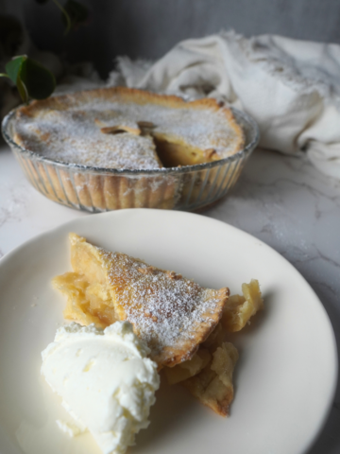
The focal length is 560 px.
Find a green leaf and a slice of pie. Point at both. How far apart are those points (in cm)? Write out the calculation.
Green leaf: at (37, 79), depth ≈ 51.8 cm
Slice of pie: at (140, 300), depth ≈ 37.9 cm
Offset across the image ≈ 21.2 cm
Depth offset = 51.8 - 37.9 = 13.9 cm
Total distance = √(offset across the image² + depth offset²) = √(21.2² + 13.9²) = 25.4 cm
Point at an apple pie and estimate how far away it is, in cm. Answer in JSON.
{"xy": [124, 148], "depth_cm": 50.3}
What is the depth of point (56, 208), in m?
0.51
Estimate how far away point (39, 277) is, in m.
0.41
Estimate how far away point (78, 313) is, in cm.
39.0
